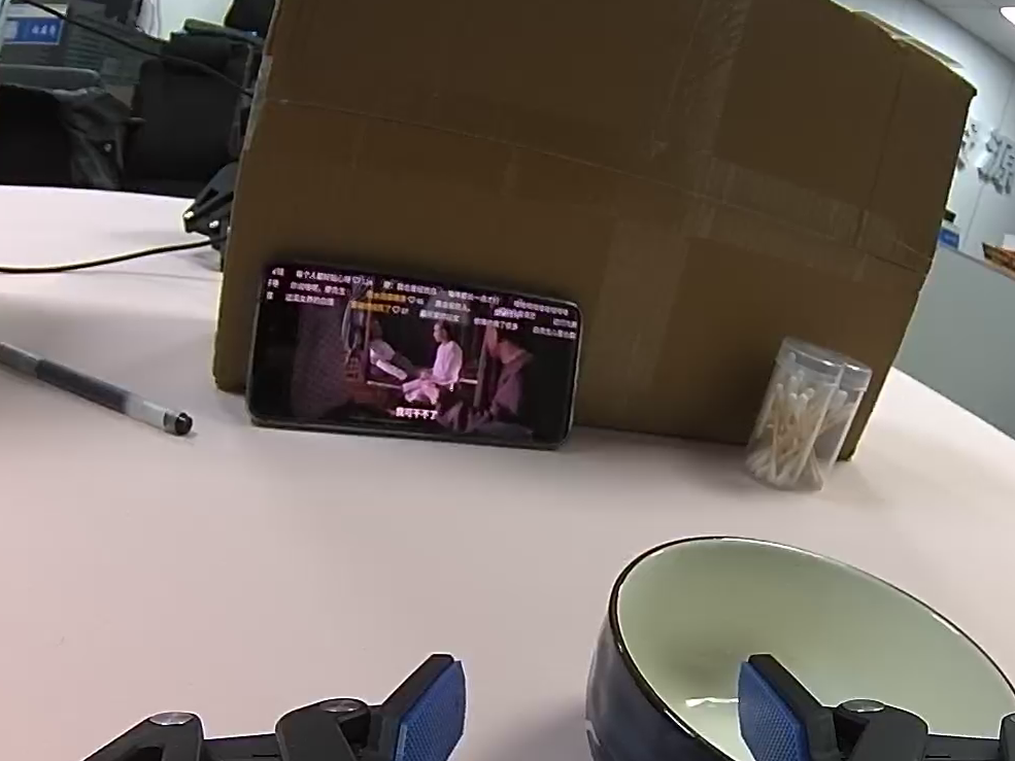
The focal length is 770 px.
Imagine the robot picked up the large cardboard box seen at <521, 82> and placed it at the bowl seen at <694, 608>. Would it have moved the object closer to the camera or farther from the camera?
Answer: closer
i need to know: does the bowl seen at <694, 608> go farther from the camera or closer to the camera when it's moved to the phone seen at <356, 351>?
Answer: farther
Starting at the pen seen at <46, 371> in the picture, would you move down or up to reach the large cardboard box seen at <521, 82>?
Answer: up
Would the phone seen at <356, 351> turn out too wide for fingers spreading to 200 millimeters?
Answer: nope
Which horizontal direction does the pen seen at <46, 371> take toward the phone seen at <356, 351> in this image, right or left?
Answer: right
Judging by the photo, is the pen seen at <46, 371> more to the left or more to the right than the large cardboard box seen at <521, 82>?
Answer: left
